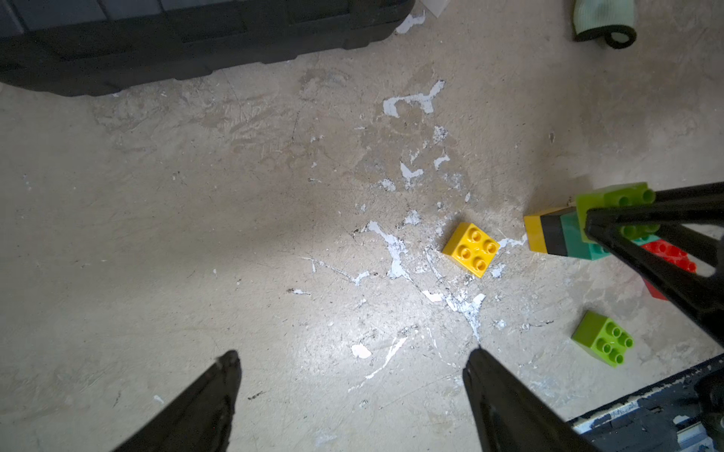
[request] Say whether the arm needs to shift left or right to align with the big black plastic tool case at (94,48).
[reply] Left
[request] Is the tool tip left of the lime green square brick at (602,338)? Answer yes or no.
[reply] Yes
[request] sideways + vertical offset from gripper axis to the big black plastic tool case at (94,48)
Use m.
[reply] Left by 0.150 m; up by 0.106 m
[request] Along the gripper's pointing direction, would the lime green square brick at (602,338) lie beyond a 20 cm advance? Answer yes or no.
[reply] No
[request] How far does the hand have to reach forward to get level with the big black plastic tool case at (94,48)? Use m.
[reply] 0.108 m
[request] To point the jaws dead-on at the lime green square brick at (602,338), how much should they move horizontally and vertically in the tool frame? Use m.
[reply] Right by 0.218 m; down by 0.102 m
